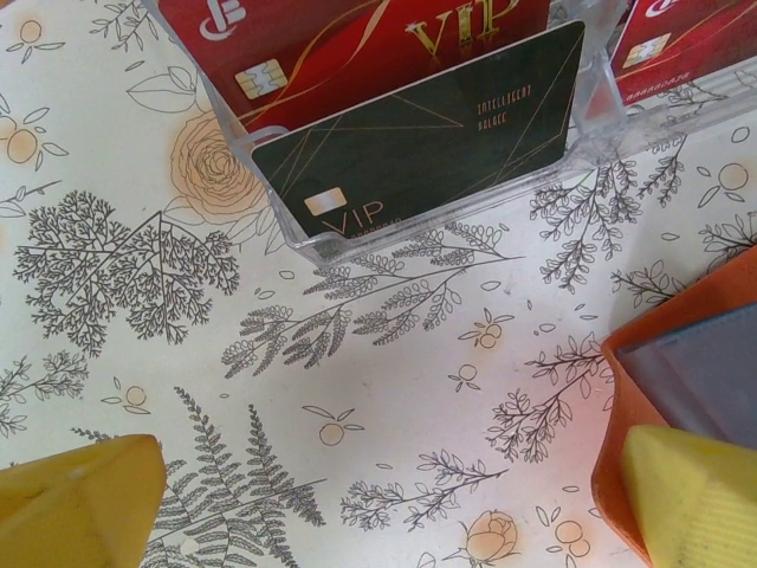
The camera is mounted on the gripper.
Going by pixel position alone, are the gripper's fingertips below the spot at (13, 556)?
No.
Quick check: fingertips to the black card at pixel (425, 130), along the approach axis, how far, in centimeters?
The black card at pixel (425, 130): 5.5 centimeters.
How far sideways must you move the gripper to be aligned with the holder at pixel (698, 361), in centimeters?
Maybe 9.5 centimeters to the right.
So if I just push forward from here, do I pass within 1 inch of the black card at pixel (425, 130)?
no
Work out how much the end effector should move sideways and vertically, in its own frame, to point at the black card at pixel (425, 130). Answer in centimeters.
Move the gripper 0.9 centimeters to the right and 5.6 centimeters up.
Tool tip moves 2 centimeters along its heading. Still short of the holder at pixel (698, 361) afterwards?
yes
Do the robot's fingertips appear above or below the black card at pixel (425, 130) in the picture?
The robot's fingertips appear below the black card at pixel (425, 130) in the picture.
